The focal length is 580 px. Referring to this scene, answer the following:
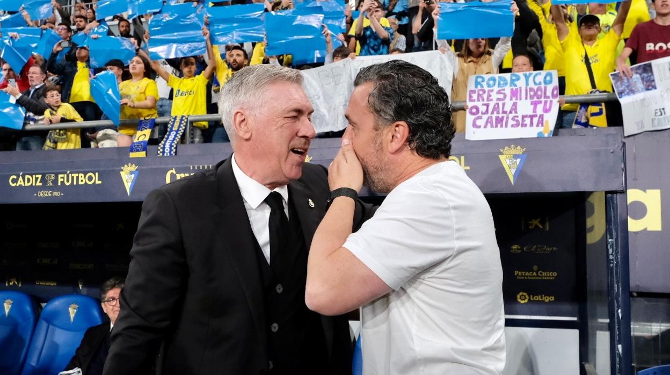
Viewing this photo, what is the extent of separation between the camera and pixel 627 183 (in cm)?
457

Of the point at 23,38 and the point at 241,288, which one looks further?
the point at 23,38

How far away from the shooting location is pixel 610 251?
3787mm

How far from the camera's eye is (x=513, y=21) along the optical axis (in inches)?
191

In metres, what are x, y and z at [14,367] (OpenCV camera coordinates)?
(-3.23, 1.81, 5.85)

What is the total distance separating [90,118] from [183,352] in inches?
232

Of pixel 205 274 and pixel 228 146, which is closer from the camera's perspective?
pixel 205 274

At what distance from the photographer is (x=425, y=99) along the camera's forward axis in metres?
1.84

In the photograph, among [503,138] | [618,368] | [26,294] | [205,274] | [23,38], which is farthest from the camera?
[23,38]

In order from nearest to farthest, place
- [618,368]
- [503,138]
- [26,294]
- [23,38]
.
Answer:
[618,368]
[503,138]
[26,294]
[23,38]

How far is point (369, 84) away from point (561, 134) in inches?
127

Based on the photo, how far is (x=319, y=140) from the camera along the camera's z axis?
4.62m

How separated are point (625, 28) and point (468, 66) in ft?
5.29

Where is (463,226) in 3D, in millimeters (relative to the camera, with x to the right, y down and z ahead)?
(377, 116, 1709)

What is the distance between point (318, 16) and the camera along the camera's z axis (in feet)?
18.9

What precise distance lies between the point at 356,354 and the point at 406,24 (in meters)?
4.27

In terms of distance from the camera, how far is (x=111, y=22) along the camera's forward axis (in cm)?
1068

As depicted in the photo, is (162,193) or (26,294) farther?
(26,294)

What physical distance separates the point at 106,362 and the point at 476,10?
416 centimetres

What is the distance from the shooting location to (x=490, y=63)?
5531mm

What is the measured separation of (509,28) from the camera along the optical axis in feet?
16.1

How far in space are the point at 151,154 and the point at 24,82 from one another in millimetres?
3379

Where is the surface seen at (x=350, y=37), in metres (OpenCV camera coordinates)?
(0.17, -1.62, 6.29)
